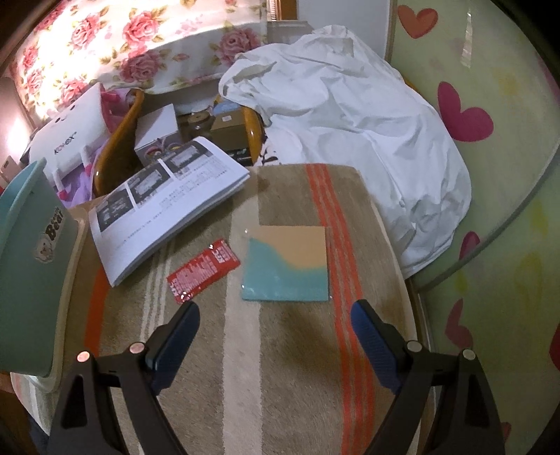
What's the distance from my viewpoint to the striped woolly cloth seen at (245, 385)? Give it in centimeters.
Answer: about 17 cm
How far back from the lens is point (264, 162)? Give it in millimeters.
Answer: about 414 mm
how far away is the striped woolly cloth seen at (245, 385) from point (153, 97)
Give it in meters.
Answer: about 1.08 m
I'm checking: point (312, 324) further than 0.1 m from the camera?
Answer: yep
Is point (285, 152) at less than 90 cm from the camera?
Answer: yep
